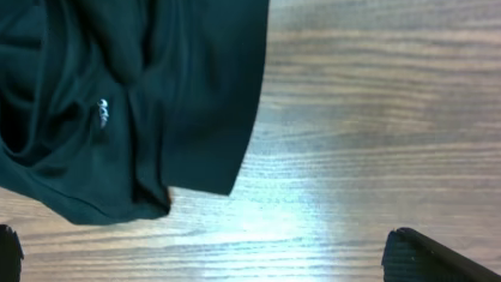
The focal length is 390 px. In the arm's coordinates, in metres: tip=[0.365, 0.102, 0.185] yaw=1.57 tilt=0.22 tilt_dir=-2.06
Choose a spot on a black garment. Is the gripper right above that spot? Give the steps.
Black garment: at (56, 77)
Going straight down, the gripper lands at: (255, 70)
Error right in the image ≈ -0.119 m
Error up in the image ≈ 0.002 m
Image right, in the arm's axes = (cos(yaw), sin(yaw)) = (cos(1.57), sin(1.57)) = (0.001, 1.000)
Image up, in the arm's axes = (-sin(yaw), cos(yaw)) = (-1.000, 0.001)
Move = error right * image right + error up * image up = -0.119 * (0.001, 1.000) + 0.002 * (-1.000, 0.001) = (-0.002, -0.119) m
New position = tip + move = (0.365, 0.102) + (-0.002, -0.119) = (0.363, -0.017) m
Distance to move = sqrt((-0.002)^2 + (-0.119)^2) = 0.119 m
Lined up (within 0.02 m)? 0.119 >= 0.02, so no
